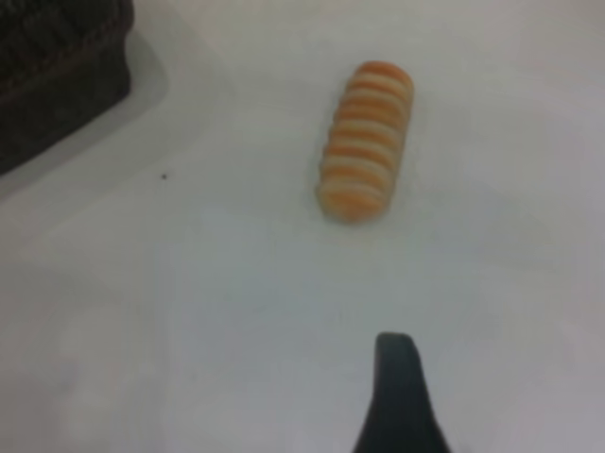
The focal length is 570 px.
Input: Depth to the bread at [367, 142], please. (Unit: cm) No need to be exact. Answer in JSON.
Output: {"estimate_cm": 46}
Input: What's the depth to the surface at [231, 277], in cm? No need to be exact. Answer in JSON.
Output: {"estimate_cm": 47}
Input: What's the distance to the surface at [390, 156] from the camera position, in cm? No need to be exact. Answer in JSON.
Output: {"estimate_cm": 46}
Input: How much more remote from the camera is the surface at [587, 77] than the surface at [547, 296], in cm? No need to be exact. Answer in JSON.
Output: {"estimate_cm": 8}
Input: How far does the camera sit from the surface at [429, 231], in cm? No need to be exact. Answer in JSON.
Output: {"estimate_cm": 47}
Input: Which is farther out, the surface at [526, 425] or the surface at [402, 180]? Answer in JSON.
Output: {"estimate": "surface at [402, 180]"}
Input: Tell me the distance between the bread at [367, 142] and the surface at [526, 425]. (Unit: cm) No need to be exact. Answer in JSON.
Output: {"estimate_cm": 24}
